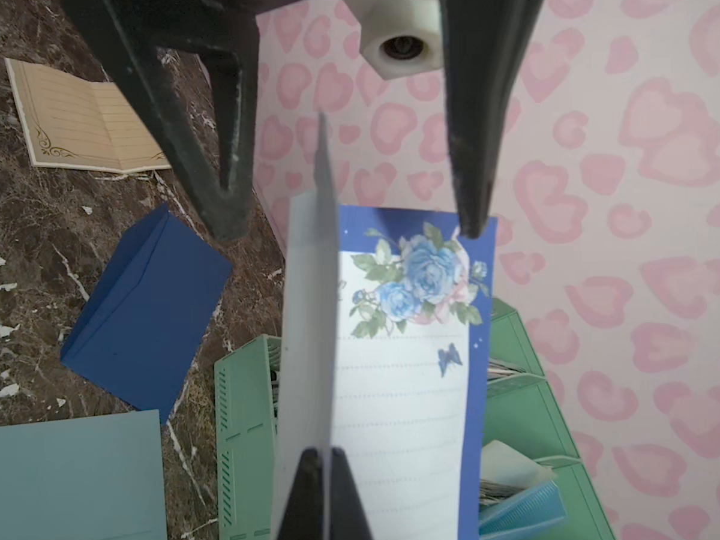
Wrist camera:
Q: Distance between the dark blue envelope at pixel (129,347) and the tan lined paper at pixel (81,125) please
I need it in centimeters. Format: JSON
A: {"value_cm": 25.9}
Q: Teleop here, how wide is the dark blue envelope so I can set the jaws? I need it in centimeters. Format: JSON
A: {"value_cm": 12.6}
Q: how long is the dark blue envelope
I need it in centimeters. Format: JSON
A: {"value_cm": 21.1}
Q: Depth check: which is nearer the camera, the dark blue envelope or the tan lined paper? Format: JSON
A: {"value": "dark blue envelope"}
